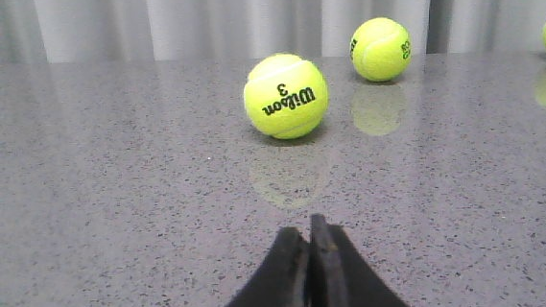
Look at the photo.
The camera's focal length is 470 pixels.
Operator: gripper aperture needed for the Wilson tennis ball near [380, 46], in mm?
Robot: I'd say 65 mm.
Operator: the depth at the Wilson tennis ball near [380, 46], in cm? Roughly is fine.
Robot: 50 cm from the camera.
